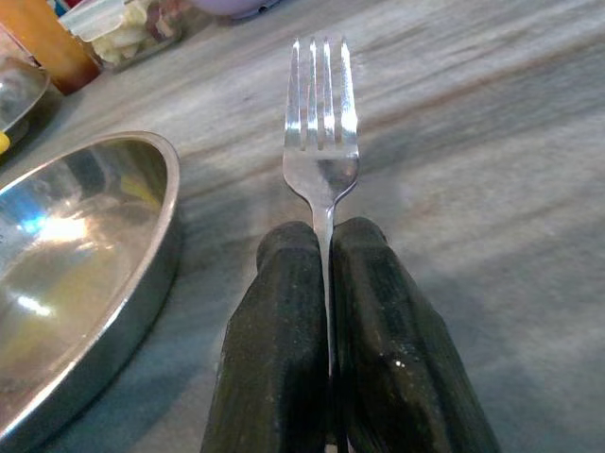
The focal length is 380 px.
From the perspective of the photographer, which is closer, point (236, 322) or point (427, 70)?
point (236, 322)

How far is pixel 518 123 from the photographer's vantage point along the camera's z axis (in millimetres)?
125

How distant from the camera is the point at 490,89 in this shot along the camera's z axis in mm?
141

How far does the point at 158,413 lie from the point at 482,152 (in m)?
0.123

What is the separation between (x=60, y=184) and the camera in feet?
0.602

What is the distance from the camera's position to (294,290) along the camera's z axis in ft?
0.215

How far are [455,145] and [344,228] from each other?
0.176 ft

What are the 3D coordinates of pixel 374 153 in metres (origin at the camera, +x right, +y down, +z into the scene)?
(0.026, -0.025, 0.140)

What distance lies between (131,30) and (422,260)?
362 mm

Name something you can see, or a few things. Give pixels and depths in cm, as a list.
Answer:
- silver fork (321,152): 14.0 cm
- shiny steel fork (321,175): 13.4 cm

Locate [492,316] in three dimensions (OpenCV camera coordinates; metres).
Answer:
(0.043, 0.022, 0.088)

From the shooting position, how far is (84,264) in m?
0.163

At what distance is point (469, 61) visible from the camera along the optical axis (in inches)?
6.22

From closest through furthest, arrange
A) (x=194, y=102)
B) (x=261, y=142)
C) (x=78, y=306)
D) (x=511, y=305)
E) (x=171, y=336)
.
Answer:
(x=511, y=305) < (x=171, y=336) < (x=78, y=306) < (x=261, y=142) < (x=194, y=102)

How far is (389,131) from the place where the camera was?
0.146 meters

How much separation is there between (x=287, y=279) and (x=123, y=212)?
12.6 centimetres

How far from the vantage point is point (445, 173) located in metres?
0.123

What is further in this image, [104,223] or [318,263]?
[104,223]
